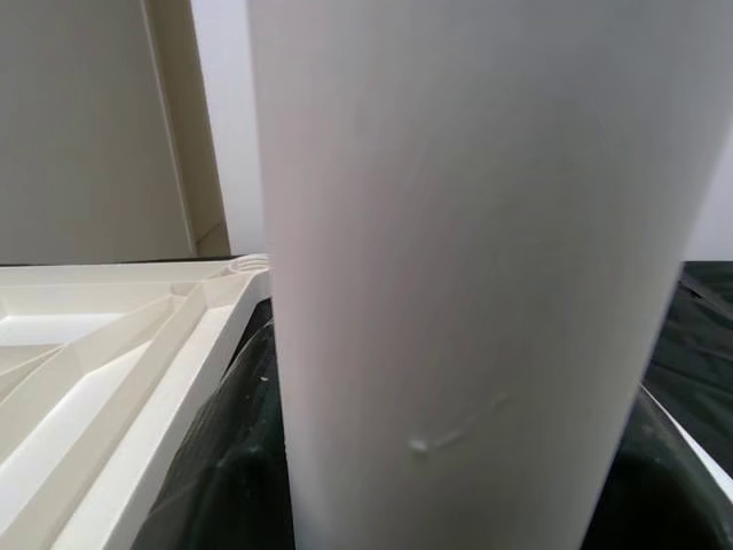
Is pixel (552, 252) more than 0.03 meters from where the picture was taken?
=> yep
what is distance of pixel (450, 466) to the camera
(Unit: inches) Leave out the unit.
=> 2.3
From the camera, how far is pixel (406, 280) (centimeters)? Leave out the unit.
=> 4.8
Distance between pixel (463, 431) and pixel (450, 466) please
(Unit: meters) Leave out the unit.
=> 0.006
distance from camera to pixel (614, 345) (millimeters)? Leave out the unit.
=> 55
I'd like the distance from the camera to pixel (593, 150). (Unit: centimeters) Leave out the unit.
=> 4.3
